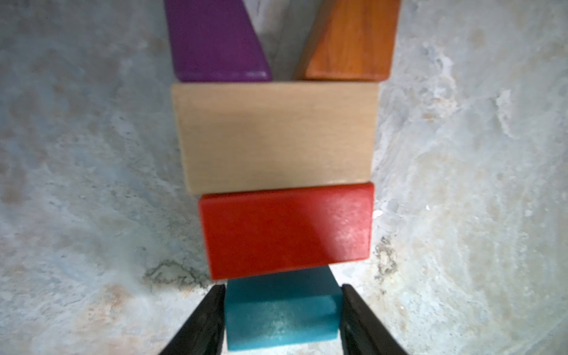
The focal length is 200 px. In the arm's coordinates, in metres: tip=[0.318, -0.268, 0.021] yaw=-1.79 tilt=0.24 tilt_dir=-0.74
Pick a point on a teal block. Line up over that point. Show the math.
Teal block: pixel (279, 313)
Going straight down, the gripper lands at: (280, 293)
Gap right in the image: about -0.002 m
Gap up in the image: about 0.007 m (measured in the arm's xy plane; from this camera angle, the point appears below the landing spot)
Image right, in the arm's axes = (cos(yaw), sin(yaw)) = (cos(-1.79), sin(-1.79)) = (-0.217, -0.976)
Image up, in the arm's axes = (-sin(yaw), cos(yaw)) = (0.976, -0.217)
Move = gap right * image right + gap up * image up = -0.002 * (-0.217, -0.976) + 0.007 * (0.976, -0.217) = (0.007, 0.000) m
New position = tip + move = (0.318, -0.268) + (0.007, 0.000) = (0.325, -0.268) m
Length of the move = sqrt(0.007^2 + 0.000^2) = 0.007 m
Lined up to begin with (within 0.02 m)? 0.007 < 0.02, so yes
